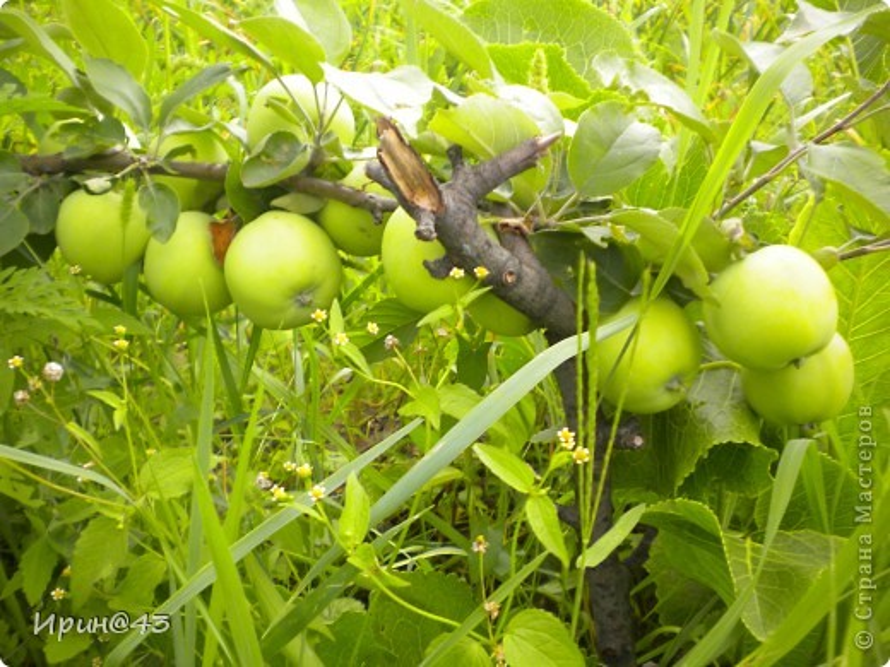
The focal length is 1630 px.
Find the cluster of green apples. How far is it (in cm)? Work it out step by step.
Pixel: (269, 242)
Edges: (60, 211), (529, 324)
Span in the image = √((529 − 60)² + (324 − 211)²) = 482 px
Physical span ≈ 26.1 cm
Distance from the camera = focal length × physical span ÷ span in the image = 1630 × 26.1 ÷ 482 = 88.3 cm
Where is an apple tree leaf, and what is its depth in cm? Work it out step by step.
Pixel: (610, 149)
Edges: (575, 188), (637, 120)
Span in the image = √((637 − 575)² + (188 − 120)²) = 92 px
Physical span ≈ 4.6 cm
Distance from the camera = focal length × physical span ÷ span in the image = 1630 × 4.6 ÷ 92 = 81.5 cm
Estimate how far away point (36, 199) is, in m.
0.926
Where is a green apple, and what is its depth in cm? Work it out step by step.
Pixel: (772, 308)
Edges: (707, 332), (830, 284)
Span in the image = √((830 − 707)² + (332 − 284)²) = 132 px
Physical span ≈ 6.4 cm
Distance from the camera = focal length × physical span ÷ span in the image = 1630 × 6.4 ÷ 132 = 79.0 cm
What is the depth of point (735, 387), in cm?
87.8
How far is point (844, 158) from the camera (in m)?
0.819
